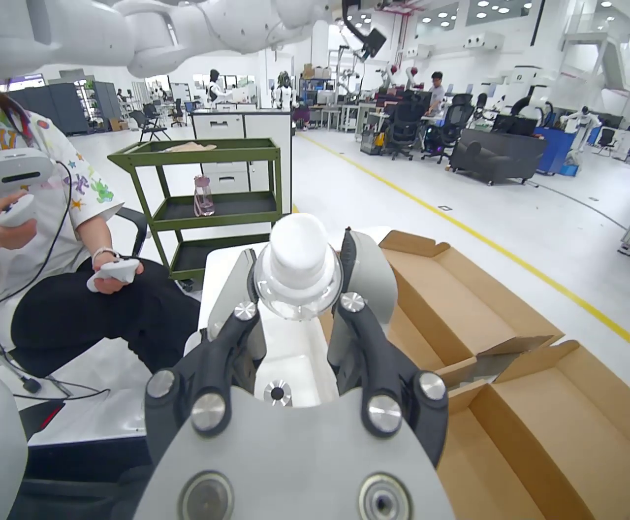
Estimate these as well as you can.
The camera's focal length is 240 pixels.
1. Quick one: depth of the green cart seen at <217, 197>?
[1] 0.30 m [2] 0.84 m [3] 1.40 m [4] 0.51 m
3
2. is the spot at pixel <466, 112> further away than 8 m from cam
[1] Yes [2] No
2
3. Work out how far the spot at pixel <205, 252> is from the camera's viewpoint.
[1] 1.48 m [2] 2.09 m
1
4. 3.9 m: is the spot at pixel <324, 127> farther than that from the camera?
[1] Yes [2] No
1
